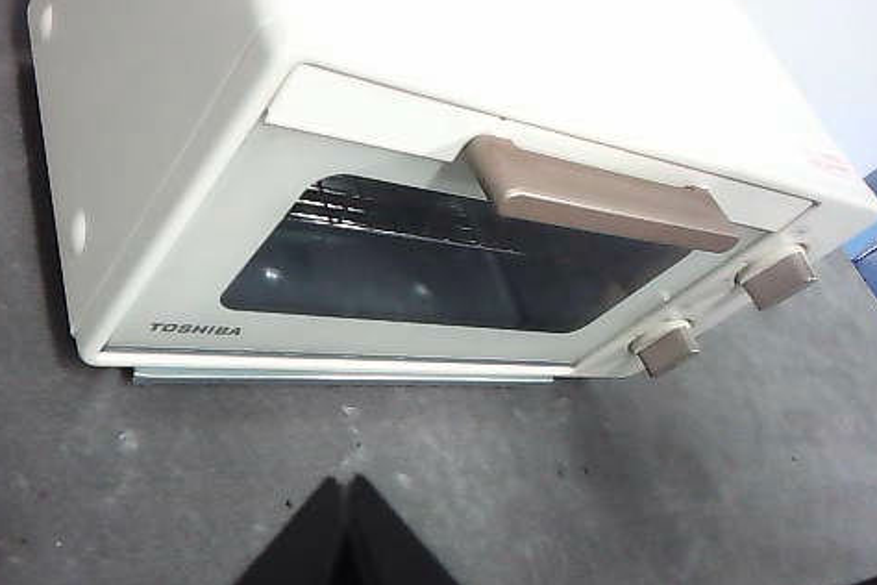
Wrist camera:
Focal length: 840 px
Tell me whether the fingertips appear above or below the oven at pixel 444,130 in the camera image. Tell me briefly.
In the camera image, the fingertips are below the oven at pixel 444,130.
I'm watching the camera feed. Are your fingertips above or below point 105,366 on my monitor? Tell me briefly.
In the picture, the fingertips are below point 105,366.
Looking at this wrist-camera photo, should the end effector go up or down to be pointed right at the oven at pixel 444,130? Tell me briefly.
Shift up.
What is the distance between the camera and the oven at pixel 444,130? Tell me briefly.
The oven at pixel 444,130 sits about 271 mm away.
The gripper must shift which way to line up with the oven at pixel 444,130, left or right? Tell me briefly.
right
